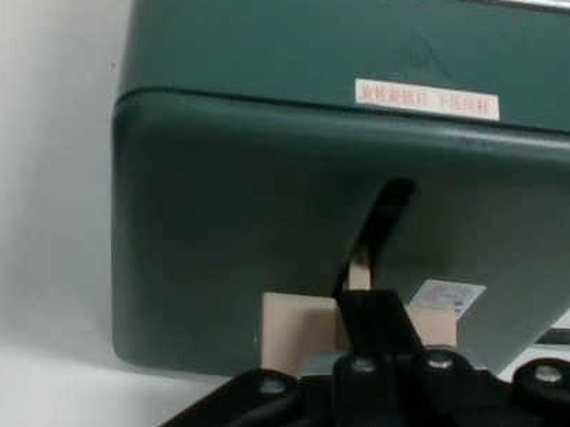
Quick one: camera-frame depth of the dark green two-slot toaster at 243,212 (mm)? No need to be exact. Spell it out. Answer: two hundred one millimetres
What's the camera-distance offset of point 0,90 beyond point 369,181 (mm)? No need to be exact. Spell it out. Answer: two hundred two millimetres
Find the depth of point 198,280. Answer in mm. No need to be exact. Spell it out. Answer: two hundred thirty-six millimetres
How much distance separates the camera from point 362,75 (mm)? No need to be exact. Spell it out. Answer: one hundred eighty-four millimetres
